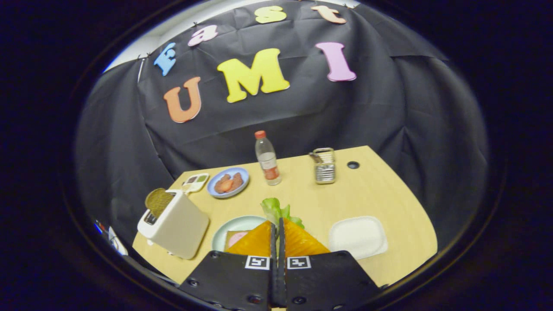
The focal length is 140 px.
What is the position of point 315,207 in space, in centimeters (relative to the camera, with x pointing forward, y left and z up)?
(38.9, -10.6, -17.3)

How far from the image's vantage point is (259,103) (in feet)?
2.343

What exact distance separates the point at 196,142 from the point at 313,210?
2.790ft

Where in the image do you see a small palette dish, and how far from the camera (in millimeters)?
(195, 181), 636 millimeters

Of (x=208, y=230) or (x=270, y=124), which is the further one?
(x=270, y=124)

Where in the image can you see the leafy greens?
(274, 208)

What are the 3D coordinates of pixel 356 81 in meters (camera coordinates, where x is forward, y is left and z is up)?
(0.584, -0.429, 0.498)

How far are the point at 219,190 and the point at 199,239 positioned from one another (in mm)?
277

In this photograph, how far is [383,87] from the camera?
549mm

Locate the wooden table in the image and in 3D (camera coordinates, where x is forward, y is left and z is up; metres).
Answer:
[389,190], at (0.350, -0.366, -0.124)

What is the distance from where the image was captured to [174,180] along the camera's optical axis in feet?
2.922

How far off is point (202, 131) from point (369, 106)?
1.056 metres

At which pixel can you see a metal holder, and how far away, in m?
[325,166], 0.489 m

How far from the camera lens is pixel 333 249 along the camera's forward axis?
232 millimetres

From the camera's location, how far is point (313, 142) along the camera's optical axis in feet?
2.633

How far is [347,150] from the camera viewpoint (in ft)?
2.147

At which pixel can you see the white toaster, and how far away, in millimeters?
(175, 224), 237 millimeters

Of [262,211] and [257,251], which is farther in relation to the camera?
[262,211]

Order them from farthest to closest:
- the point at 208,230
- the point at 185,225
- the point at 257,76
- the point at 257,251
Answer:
the point at 257,76
the point at 208,230
the point at 185,225
the point at 257,251

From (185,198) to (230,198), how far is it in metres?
0.204

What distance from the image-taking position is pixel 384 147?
74.9cm

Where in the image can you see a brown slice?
[158,201]

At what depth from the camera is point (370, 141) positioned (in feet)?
2.482
